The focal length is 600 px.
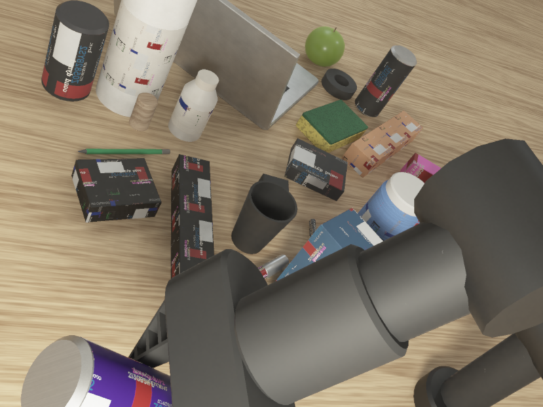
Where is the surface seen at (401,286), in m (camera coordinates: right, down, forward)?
(0.063, 0.040, 0.290)

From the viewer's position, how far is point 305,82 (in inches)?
42.78

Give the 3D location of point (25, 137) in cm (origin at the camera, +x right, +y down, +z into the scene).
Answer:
(-30.8, -8.3, 75.1)

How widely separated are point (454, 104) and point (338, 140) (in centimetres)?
45.3

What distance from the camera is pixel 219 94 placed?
96.6 centimetres

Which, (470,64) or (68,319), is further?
(470,64)

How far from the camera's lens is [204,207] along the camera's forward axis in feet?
2.48

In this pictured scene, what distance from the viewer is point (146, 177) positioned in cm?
75.2

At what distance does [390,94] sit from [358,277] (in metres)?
0.84

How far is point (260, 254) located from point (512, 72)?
1.09m

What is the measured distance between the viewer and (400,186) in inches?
30.42

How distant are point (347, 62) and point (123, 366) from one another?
99.5 centimetres

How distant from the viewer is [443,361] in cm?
81.4

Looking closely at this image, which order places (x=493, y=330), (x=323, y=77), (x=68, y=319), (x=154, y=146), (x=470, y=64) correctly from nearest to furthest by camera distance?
(x=493, y=330)
(x=68, y=319)
(x=154, y=146)
(x=323, y=77)
(x=470, y=64)

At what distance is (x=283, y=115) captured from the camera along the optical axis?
1.01m

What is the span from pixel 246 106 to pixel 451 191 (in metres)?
0.68

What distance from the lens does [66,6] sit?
75.1 cm

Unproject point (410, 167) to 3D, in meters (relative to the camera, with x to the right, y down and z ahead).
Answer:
(0.236, -0.061, 1.012)

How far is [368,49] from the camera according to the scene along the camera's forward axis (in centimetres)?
130.3

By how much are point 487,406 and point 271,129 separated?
518 millimetres

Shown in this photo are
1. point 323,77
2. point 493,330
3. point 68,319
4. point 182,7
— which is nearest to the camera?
point 493,330

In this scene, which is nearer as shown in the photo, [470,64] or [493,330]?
[493,330]
